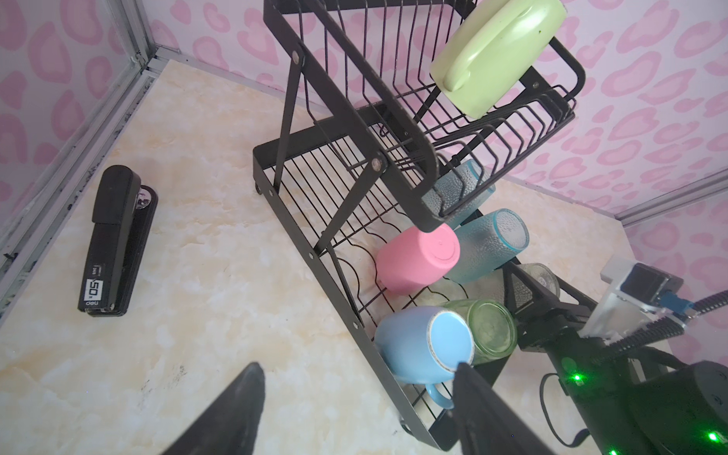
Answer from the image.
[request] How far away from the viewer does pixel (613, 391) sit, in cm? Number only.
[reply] 25.3
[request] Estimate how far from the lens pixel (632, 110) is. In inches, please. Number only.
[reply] 19.8
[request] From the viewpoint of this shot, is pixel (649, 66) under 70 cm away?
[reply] Yes.
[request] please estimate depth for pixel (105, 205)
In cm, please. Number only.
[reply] 26.4
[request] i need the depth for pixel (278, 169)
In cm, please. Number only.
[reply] 29.8
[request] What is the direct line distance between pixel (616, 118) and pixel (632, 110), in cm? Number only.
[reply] 2.3
